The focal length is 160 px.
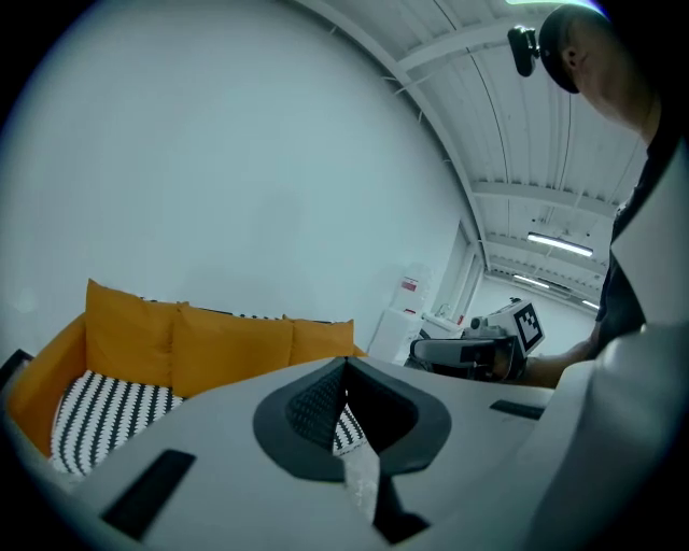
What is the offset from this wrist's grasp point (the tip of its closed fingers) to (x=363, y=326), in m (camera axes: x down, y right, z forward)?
(0.397, 0.180, 1.311)

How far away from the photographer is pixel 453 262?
2.84 metres

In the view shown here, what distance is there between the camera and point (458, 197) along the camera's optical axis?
6.745ft

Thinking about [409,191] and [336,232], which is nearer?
[336,232]

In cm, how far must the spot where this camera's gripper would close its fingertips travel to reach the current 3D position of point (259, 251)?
83.0

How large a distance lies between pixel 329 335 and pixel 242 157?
106.8 centimetres

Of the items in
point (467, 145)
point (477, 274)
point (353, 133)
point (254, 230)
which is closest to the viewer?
point (254, 230)

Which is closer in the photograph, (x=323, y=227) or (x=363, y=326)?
(x=323, y=227)

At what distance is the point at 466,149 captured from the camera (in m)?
1.40

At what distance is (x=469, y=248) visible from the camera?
327.7 cm

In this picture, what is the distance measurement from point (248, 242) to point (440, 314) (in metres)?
2.90

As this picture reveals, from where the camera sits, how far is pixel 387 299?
152.2 cm

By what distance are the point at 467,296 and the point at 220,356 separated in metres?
5.34

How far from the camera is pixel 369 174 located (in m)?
1.06

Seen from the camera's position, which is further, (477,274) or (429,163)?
(477,274)

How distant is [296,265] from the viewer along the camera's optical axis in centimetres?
93.0

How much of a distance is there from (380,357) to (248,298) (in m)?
1.26

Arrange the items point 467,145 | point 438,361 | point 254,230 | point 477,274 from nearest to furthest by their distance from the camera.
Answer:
point 438,361
point 254,230
point 467,145
point 477,274

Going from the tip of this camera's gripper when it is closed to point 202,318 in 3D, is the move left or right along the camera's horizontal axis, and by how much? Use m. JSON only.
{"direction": "left", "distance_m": 0.569}

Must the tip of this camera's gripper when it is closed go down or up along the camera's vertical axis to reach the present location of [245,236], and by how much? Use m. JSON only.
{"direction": "up", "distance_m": 0.256}

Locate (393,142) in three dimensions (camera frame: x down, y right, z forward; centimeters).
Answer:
(-113.1, 42.9, 110.9)

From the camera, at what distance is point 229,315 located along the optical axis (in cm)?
62.0

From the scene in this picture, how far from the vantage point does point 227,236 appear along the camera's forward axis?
0.68 meters

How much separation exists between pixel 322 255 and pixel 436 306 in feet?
8.52

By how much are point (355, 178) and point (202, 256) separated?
102.1cm

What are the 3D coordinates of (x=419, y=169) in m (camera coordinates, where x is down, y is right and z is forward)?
(-1.076, 0.769, 1.371)

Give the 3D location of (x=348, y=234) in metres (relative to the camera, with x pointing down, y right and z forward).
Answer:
(-0.291, 0.040, 1.086)
